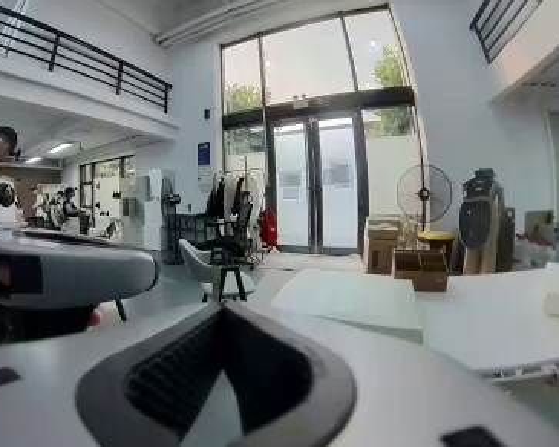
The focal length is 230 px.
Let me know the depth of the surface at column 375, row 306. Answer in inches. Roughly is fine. 26 inches
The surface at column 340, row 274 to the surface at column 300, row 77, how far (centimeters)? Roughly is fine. 393 centimeters
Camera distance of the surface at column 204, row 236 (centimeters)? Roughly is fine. 404 centimeters
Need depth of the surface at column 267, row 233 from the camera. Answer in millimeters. 3756 millimeters
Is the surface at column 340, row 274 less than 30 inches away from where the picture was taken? No
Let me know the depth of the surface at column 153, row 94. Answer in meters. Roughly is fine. 3.72 meters
